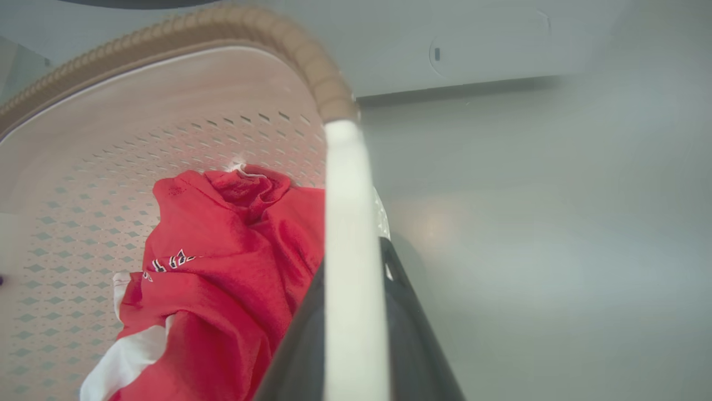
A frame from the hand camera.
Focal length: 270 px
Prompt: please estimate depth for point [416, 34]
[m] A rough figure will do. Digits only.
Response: 0.21

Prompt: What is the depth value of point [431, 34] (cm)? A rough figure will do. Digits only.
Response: 21

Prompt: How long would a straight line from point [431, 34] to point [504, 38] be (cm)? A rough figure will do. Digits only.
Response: 5

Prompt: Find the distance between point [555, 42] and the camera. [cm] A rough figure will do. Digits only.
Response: 19

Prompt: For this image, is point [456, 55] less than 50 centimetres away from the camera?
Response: yep

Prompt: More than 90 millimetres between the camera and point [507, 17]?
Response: yep

